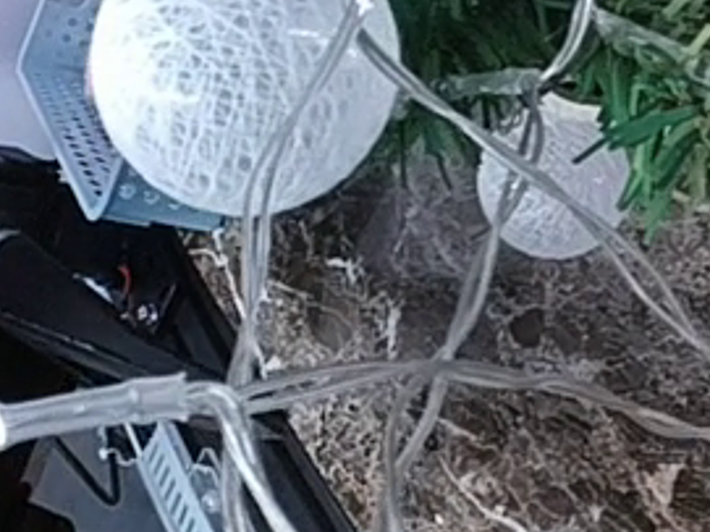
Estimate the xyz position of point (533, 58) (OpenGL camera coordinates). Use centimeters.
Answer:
(3.8, 4.4, -18.4)

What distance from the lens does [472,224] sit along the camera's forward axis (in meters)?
0.376

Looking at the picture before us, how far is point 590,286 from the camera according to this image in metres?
0.322

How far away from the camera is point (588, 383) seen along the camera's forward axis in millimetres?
310

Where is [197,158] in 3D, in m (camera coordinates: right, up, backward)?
(-0.023, 0.016, -0.130)

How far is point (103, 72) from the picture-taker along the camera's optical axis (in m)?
0.129

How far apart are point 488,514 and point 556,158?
0.151m

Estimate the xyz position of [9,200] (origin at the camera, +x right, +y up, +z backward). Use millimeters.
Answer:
(-218, 40, -537)

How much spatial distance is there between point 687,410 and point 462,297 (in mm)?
116

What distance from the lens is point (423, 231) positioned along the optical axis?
39.9 cm

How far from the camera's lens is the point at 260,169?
0.131 meters

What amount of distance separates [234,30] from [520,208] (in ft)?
0.552

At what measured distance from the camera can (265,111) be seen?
0.418ft

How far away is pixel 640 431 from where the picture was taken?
295 mm

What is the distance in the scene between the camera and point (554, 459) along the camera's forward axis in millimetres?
320

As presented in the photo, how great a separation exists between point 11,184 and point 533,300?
0.351m

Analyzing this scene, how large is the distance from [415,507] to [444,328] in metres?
0.077
